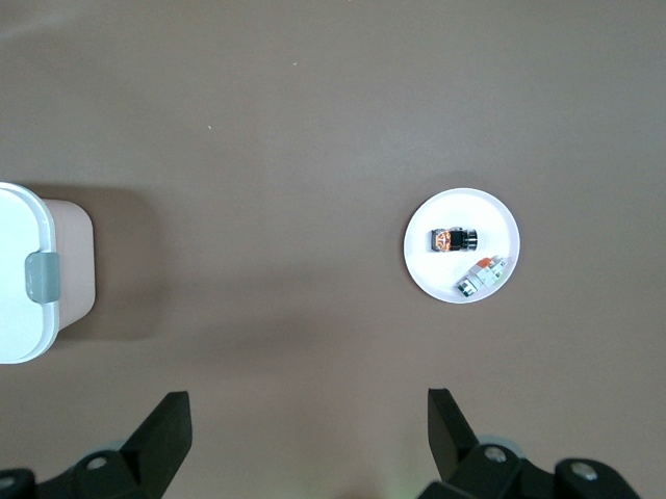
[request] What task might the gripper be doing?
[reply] It may be about to move the small toy-like items or the container, but no action is clearly under way.
[request] Pick the nearer of the spot at pixel x=70, y=192 and the white box seen at x=19, y=273. Answer in a sentence.
[reply] It's the white box seen at x=19, y=273.
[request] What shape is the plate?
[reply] Round
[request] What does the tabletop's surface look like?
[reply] It is a mostly plain, smooth grey-brown with soft shadows and a few tiny specks.
[request] Where along the depth axis is the spot seen at x=454, y=240, counting from the camera in m? Roughly is fine. Tell me briefly.
[reply] Around 0.63 metres.
[request] The small white plate seen at x=476, y=211 — depth in m? Roughly is fine. Answer in a sentence.
[reply] The depth is 0.65 metres.
